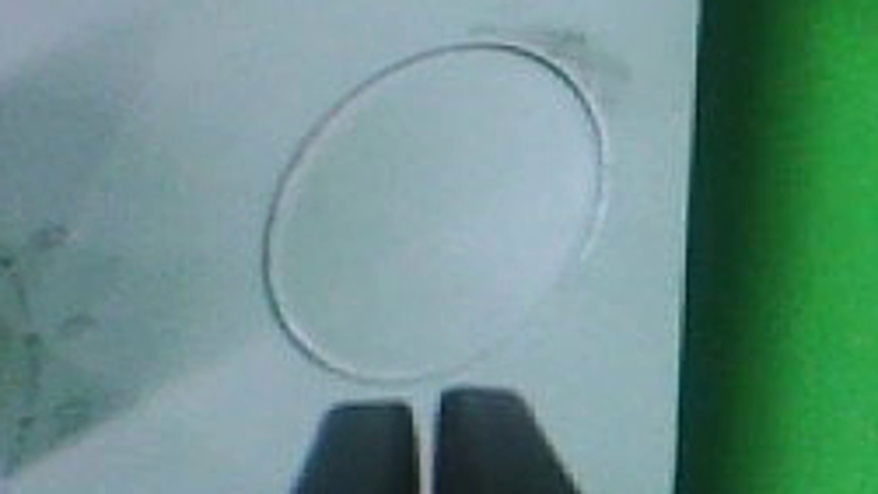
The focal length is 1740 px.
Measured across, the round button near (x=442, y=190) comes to 3.4 cm.
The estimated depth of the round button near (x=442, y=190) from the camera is 15.7 cm.
